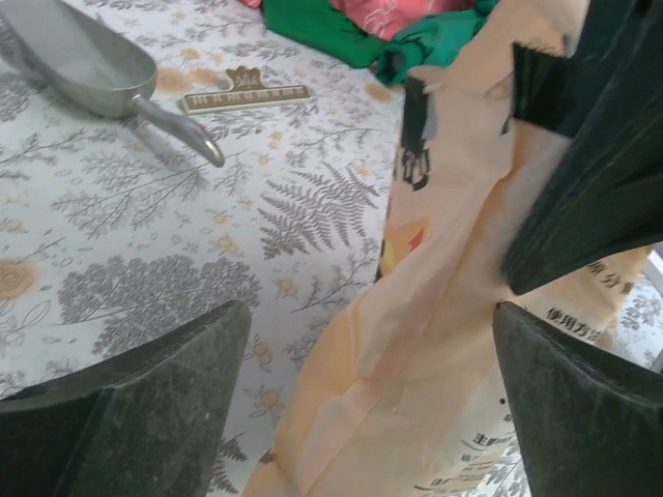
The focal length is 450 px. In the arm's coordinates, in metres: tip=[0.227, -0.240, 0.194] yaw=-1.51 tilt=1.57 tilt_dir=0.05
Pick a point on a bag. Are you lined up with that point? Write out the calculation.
Bag: pixel (396, 427)
Going straight down, the gripper lands at: (255, 455)
Gap right in the image ≈ 0.023 m
Gap up in the image ≈ -0.025 m (as if seen from straight overhead; perspective puts the point's pixel above the landing spot)
Image right, in the arm's axes = (cos(yaw), sin(yaw)) = (cos(-1.51), sin(-1.51)) = (0.061, -0.998)
Image up, in the arm's axes = (-sin(yaw), cos(yaw)) = (0.998, 0.061)
Move = gap right · image right + gap up · image up = 0.023 · (0.061, -0.998) + (-0.025) · (0.998, 0.061) = (-0.024, -0.024) m
Goal = tip + move = (0.227, -0.240) + (-0.024, -0.024) = (0.203, -0.264) m
Length of the move = √((-0.024)² + (-0.024)²) = 0.034 m
Lined up (within 0.02 m)? 0.034 ≥ 0.02, so no
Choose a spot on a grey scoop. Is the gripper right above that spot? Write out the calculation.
Grey scoop: pixel (90, 62)
Going straight down, the gripper lands at: (255, 455)
Gap right in the image ≈ -0.208 m
Gap up in the image ≈ 0.306 m
Image right, in the arm's axes = (cos(yaw), sin(yaw)) = (cos(-1.51), sin(-1.51)) = (0.061, -0.998)
Image up, in the arm's axes = (-sin(yaw), cos(yaw)) = (0.998, 0.061)
Move = gap right · image right + gap up · image up = -0.208 · (0.061, -0.998) + 0.306 · (0.998, 0.061) = (0.293, 0.226) m
Goal = tip + move = (0.227, -0.240) + (0.293, 0.226) = (0.520, -0.014) m
Length of the move = √(0.293² + 0.226²) = 0.370 m
Lined up (within 0.02 m)? 0.370 ≥ 0.02, so no
